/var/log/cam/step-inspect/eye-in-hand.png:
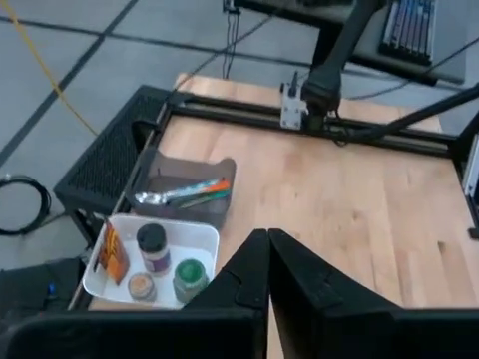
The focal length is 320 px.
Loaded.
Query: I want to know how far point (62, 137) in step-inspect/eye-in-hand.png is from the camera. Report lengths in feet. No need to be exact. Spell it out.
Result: Six feet.
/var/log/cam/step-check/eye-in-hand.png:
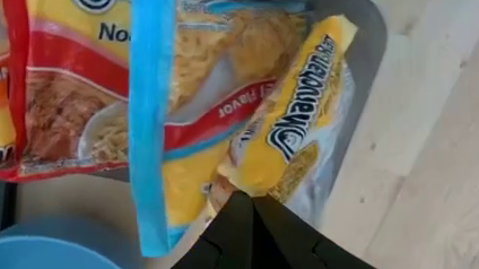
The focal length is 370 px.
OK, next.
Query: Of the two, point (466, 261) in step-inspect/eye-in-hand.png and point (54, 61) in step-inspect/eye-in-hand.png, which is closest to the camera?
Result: Point (466, 261) in step-inspect/eye-in-hand.png.
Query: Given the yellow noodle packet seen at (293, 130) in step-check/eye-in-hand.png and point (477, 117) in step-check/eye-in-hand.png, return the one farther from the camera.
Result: Point (477, 117) in step-check/eye-in-hand.png.
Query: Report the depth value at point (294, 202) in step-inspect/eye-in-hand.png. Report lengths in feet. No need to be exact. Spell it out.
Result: Two feet.
